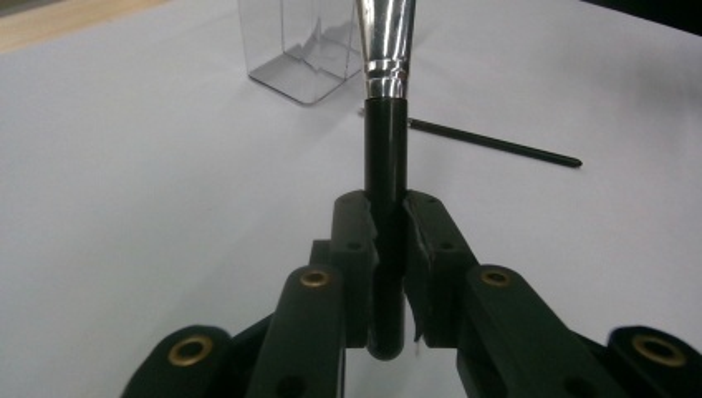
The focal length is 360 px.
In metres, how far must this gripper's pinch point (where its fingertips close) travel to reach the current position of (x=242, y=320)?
0.074

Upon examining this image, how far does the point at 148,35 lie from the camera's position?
268 mm

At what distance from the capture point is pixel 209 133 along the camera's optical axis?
20.8cm

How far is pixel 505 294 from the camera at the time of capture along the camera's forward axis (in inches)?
2.48

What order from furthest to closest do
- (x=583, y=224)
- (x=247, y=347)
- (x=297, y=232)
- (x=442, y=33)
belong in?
(x=442, y=33) → (x=583, y=224) → (x=297, y=232) → (x=247, y=347)

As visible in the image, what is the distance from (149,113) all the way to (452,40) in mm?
255

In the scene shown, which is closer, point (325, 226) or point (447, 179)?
point (325, 226)

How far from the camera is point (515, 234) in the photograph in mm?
187

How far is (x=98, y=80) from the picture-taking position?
0.748ft

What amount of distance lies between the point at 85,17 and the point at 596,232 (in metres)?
0.431

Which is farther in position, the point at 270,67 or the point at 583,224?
the point at 270,67

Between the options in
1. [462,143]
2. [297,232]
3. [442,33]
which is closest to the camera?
[297,232]

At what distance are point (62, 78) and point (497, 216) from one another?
0.277m

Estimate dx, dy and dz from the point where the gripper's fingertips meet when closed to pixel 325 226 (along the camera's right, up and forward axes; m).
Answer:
(-0.023, -0.007, 0.064)

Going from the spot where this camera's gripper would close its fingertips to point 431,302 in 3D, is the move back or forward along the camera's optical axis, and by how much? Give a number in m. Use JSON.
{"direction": "back", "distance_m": 0.039}

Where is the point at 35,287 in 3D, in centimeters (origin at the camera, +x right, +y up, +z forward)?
(-12.4, -3.5, 14.1)

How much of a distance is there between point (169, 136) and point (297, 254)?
10.6cm

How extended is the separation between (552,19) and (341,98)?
0.946 feet

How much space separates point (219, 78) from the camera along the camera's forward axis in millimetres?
243

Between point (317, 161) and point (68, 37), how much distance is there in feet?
0.695

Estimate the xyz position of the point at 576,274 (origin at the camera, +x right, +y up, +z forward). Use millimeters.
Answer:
(112, -37, 175)

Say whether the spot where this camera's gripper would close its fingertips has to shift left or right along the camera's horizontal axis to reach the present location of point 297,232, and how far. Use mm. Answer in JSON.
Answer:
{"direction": "left", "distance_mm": 36}

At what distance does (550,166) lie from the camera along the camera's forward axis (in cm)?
22.6

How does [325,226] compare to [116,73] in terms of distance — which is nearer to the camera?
[325,226]

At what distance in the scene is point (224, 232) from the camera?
6.56 inches

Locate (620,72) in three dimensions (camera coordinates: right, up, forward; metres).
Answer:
(0.244, 0.114, 0.320)

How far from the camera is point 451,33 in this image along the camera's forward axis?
329 millimetres
